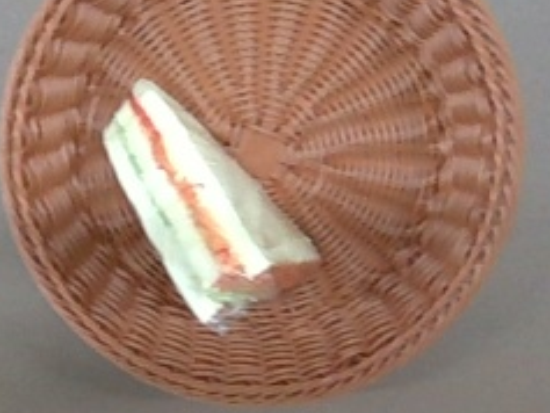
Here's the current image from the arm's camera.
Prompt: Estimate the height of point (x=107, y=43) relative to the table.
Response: roughly 1.5 cm

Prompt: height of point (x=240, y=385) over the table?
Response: roughly 5.0 cm

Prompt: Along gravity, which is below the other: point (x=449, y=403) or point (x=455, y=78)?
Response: point (x=449, y=403)

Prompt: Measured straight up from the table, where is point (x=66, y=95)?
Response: roughly 2.6 cm

